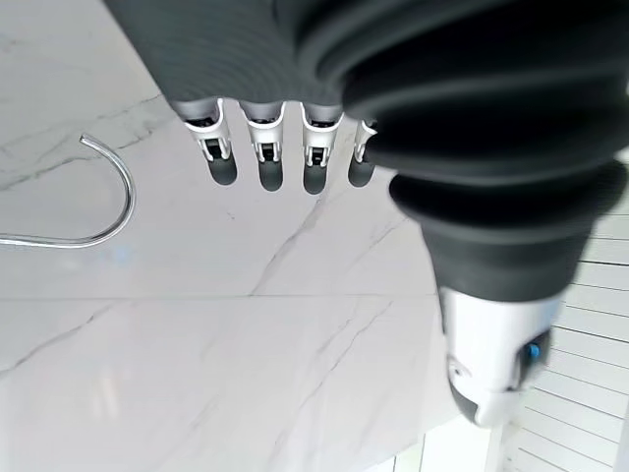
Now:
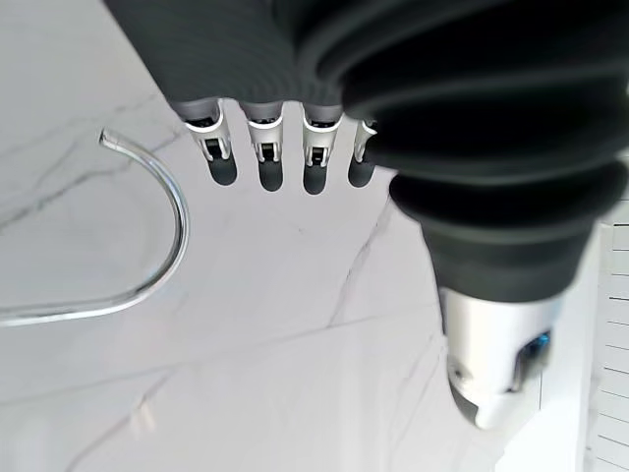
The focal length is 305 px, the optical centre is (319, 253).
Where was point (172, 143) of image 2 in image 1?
[136, 143]
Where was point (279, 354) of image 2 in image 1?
[204, 309]
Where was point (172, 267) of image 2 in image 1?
[120, 226]
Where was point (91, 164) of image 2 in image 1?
[76, 151]
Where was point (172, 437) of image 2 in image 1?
[110, 352]
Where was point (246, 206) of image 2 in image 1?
[189, 193]
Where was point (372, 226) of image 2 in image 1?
[299, 224]
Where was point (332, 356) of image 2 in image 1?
[251, 319]
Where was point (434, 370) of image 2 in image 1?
[349, 350]
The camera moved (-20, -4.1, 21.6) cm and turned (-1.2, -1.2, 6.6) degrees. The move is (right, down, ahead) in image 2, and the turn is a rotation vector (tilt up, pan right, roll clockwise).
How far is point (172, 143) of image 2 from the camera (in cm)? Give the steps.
In image 1: (136, 143)
Lens distortion: small
Corrected for the turn = (136, 143) rotated by (1.2, 1.2, -6.6) degrees = (132, 159)
Shift in x = 132 - 172 = -40 px
Pixels from centre = 132 - 319 = -187 px
Depth = (focal length * move right - pixels from centre * move ahead) / shift = (305 * (-20) - (-187) * 21.6) / (-40) = (-6100 - (-4039.2)) / (-40) = -2060.8 / (-40) = 51.5 cm
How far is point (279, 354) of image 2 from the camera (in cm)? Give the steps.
In image 1: (204, 309)
Lens distortion: small
Corrected for the turn = (204, 309) rotated by (1.2, 1.2, -6.6) degrees = (218, 314)
Shift in x = 218 - 279 = -61 px
Pixels from centre = 218 - 319 = -101 px
Depth = (focal length * move right - pixels from centre * move ahead) / shift = (305 * (-20) - (-101) * 21.6) / (-61) = (-6100 - (-2181.6)) / (-61) = -3918.4 / (-61) = 64.2 cm
